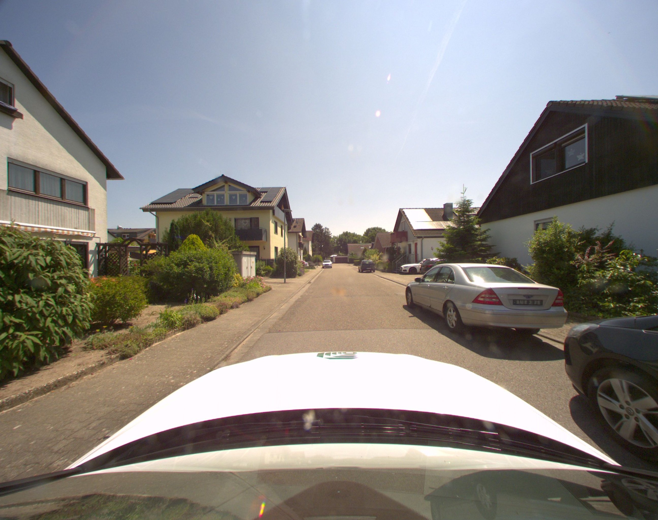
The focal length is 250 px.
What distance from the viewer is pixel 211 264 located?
881 cm

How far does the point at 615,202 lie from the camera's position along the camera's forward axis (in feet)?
24.7

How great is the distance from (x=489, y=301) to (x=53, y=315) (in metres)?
6.57

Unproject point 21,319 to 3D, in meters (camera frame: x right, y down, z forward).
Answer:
(-3.81, 0.73, 3.01)

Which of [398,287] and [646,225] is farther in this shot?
[398,287]

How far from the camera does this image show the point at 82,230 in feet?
34.8

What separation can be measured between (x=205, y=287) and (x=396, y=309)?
6.54 metres

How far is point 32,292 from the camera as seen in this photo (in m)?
3.19

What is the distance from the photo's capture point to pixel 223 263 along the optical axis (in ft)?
30.6

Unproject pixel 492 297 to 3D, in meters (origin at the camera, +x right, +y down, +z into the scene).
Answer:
(2.76, 0.67, 4.29)

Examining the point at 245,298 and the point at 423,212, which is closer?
the point at 245,298

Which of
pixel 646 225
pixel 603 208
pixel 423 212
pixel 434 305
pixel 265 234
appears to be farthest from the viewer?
pixel 423 212

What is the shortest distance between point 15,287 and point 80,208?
1081cm

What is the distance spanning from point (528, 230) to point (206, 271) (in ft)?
43.7

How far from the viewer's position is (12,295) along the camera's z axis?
115 inches

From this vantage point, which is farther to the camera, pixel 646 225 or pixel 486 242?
pixel 486 242

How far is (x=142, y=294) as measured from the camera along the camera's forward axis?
541cm

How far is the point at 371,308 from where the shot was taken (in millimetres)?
7478

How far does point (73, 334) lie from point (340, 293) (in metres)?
8.42

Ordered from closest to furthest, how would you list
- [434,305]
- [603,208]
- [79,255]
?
[79,255], [434,305], [603,208]

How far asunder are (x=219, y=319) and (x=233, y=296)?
246 cm

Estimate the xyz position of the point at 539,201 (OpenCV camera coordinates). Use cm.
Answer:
(849, -234, 1016)

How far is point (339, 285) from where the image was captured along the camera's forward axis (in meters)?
14.5
